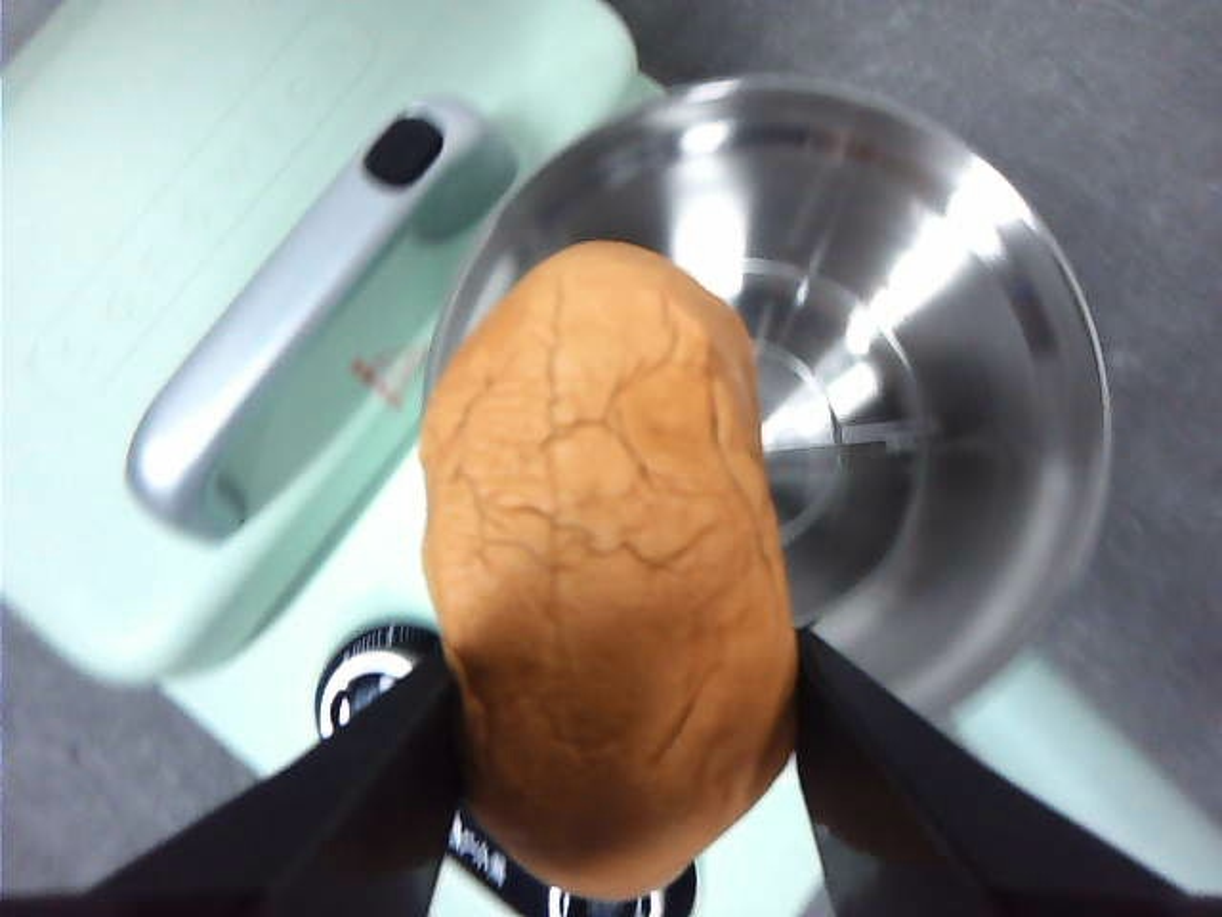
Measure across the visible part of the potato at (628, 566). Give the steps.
Real size: about 4.4 cm
Opposite edges: (431, 597), (777, 544)
Size in pixels = sqrt((777 - 431)^2 + (597 - 544)^2) = 350 px
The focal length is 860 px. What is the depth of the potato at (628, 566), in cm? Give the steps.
Distance = focal length * real size / size in pixels = 860 * 4.4 / 350 = 10.8 cm
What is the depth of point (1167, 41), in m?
0.363
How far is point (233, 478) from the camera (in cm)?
24.7
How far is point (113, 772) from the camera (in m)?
0.331
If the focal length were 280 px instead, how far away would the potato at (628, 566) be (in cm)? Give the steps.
Distance = focal length * real size / size in pixels = 280 * 4.4 / 350 = 3.5 cm
